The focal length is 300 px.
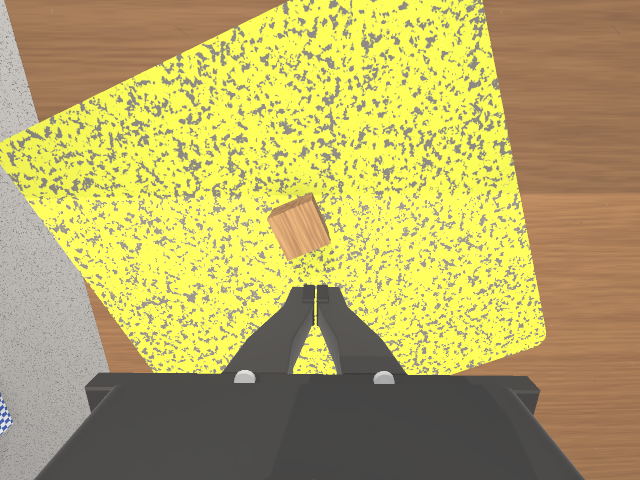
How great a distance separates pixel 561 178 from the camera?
258 millimetres

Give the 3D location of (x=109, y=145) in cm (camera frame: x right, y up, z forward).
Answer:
(-17.0, 7.6, 24.1)

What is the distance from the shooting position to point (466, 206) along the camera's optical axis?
10.36 inches

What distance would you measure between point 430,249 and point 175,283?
0.788ft

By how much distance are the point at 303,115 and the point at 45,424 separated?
176.6 centimetres

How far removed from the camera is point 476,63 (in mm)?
228

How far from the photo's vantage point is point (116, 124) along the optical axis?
0.774 ft

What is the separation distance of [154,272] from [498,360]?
360 millimetres

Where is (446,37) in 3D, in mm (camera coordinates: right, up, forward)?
(94, 151, 222)

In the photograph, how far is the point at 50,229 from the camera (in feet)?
0.86

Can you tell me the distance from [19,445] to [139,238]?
1.77 meters

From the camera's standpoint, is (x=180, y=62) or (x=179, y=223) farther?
(x=179, y=223)

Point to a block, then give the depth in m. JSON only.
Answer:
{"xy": [299, 226], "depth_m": 0.227}

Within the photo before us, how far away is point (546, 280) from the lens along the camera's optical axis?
0.29 m

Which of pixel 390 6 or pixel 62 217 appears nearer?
pixel 390 6

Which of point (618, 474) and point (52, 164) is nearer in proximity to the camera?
point (52, 164)

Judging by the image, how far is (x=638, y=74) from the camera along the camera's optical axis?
0.23 meters

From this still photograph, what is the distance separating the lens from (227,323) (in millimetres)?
296
